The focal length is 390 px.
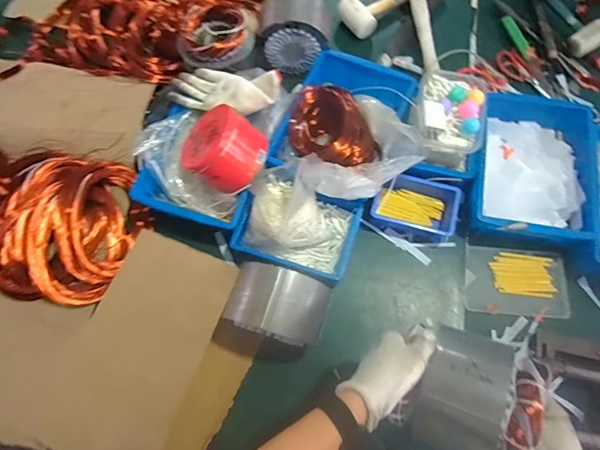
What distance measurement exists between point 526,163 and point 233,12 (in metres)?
0.643

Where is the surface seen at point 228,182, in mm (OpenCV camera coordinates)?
(-123, -73, 658)

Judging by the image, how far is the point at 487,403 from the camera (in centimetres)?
44.2

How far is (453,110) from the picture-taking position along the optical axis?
0.709 meters

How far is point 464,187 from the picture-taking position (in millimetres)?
707

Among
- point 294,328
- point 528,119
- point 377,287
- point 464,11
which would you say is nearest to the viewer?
point 294,328

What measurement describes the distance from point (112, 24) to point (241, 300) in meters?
0.703

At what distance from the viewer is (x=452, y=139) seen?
2.266ft

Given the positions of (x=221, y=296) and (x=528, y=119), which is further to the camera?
(x=528, y=119)

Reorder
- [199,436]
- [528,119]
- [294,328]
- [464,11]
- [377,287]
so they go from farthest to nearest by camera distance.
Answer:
[464,11], [528,119], [377,287], [199,436], [294,328]

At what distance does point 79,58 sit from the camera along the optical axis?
85.0 cm

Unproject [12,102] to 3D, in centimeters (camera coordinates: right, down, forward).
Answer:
(-57.8, -24.6, 77.4)

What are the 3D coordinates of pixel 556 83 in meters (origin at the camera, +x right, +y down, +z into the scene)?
(0.577, -0.319, 0.867)

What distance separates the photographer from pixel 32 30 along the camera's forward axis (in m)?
0.920

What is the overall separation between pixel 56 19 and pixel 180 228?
2.032 ft

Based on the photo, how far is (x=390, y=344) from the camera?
446 mm

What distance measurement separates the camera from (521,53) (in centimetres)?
87.6

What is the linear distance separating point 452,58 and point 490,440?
2.493 feet

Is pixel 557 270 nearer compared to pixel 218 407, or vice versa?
pixel 218 407

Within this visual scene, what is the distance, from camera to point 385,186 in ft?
2.418

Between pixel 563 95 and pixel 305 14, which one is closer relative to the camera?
pixel 305 14

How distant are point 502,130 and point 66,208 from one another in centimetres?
85.4

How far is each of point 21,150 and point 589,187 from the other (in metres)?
1.079
